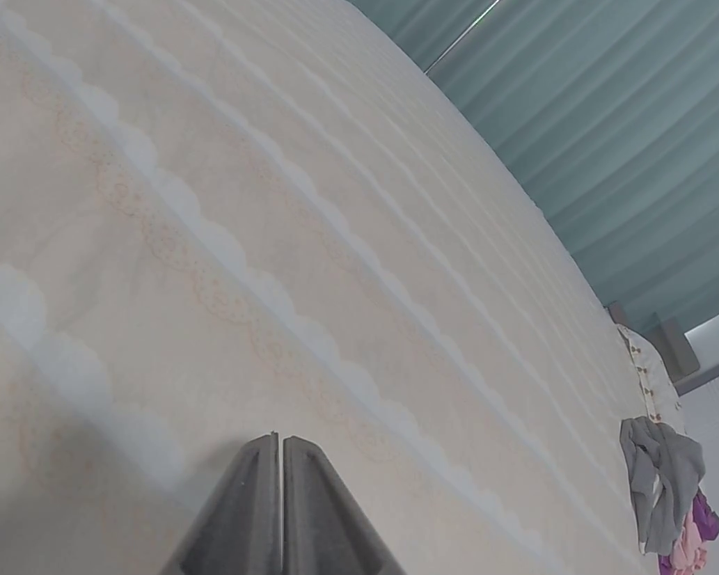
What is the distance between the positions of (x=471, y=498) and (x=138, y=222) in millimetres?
213

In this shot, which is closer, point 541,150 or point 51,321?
point 51,321

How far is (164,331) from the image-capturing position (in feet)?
0.35

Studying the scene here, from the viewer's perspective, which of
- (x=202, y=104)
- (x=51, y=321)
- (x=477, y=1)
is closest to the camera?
(x=51, y=321)

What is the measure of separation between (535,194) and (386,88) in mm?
1080

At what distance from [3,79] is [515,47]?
1485 millimetres

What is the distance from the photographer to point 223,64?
0.704ft

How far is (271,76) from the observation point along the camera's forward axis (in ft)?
0.84

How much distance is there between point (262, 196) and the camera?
0.17 m

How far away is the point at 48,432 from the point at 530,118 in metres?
1.52

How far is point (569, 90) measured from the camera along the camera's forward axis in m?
1.14

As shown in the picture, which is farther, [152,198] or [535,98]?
[535,98]

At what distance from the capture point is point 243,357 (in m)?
0.13

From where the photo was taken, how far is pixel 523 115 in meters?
1.23

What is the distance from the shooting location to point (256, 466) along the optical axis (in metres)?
0.08

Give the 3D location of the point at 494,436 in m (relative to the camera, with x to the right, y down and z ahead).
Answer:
(0.092, 0.098, 0.231)

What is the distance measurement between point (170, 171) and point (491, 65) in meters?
1.42

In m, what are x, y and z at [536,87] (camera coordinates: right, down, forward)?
(0.672, -0.704, 1.170)

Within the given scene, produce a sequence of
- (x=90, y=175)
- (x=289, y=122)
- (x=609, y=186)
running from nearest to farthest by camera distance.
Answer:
1. (x=90, y=175)
2. (x=289, y=122)
3. (x=609, y=186)

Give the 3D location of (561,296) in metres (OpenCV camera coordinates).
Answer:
(0.363, 0.019, 0.625)

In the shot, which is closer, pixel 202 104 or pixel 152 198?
pixel 152 198

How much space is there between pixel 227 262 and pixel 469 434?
171 millimetres

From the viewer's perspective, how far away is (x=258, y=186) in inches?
6.96
